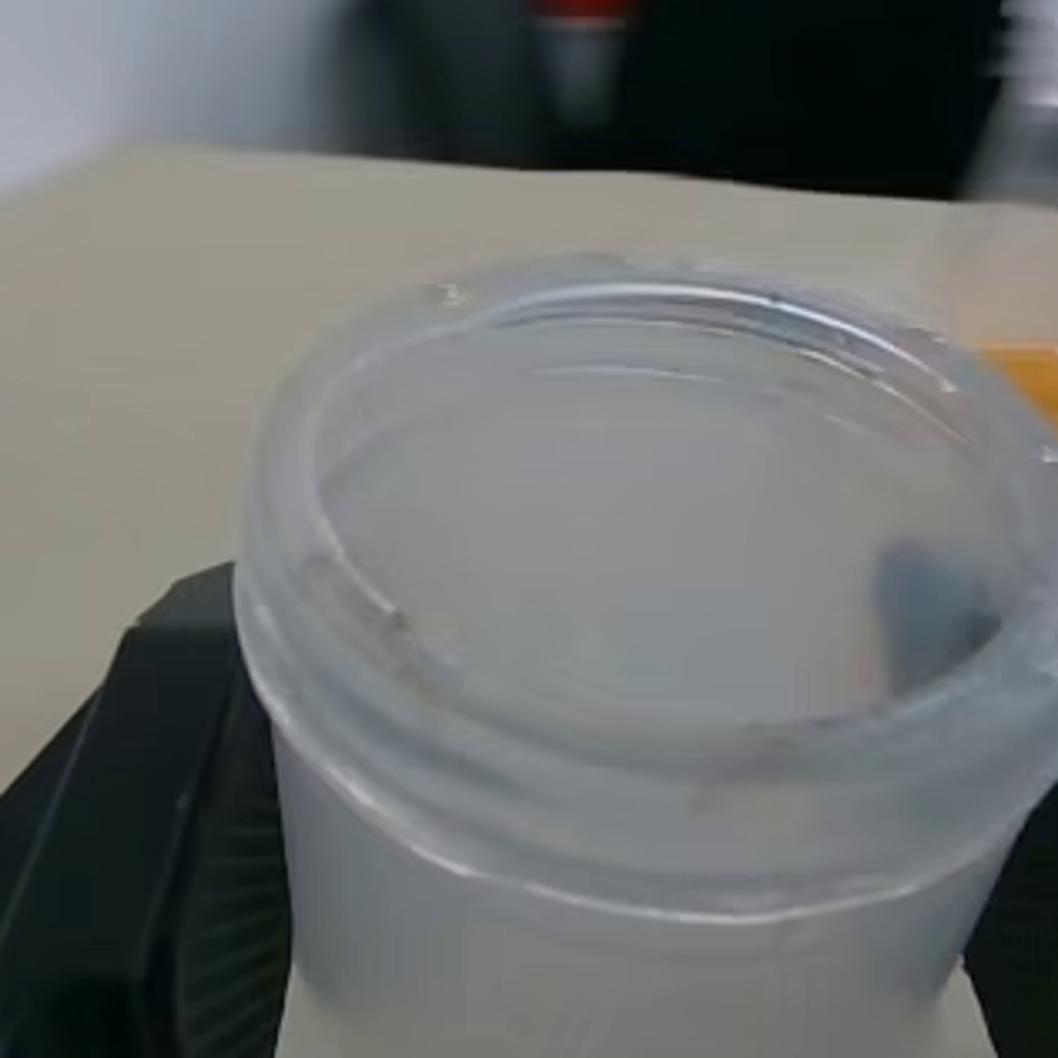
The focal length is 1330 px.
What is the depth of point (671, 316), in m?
0.08
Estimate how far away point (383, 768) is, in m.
0.06
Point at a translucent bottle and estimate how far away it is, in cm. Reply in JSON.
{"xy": [677, 898], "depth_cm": 5.9}
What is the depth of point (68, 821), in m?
0.06
